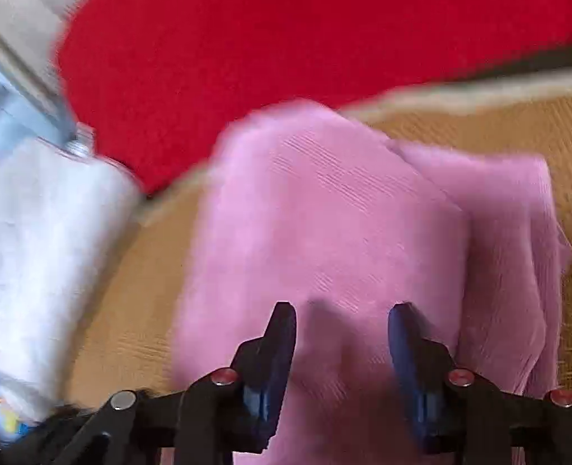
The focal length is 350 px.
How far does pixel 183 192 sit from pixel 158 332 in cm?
23.6

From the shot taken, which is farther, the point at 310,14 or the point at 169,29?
the point at 169,29

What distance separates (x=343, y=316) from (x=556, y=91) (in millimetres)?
264

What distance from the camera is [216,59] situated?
0.418m

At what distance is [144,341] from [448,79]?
16.26 inches

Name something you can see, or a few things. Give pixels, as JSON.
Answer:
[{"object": "garment", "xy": [332, 229]}, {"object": "white cloth", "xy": [30, 252]}]

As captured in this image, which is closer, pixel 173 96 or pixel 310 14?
pixel 310 14

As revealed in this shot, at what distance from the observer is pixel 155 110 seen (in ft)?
1.719

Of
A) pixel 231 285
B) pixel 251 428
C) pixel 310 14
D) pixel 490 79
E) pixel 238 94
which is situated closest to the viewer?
pixel 251 428

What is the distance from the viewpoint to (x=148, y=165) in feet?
1.916

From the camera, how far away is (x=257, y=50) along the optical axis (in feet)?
1.234

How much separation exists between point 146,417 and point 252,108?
0.392m

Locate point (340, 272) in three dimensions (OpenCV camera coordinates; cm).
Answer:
(2.3, 1.7, 14.1)

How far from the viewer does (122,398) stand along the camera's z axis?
0.248 ft

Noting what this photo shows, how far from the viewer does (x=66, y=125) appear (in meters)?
0.966

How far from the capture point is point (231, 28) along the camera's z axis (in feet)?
1.271

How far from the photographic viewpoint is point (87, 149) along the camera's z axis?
28.33 inches

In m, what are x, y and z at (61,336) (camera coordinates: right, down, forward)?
(-0.385, 0.174, 0.471)
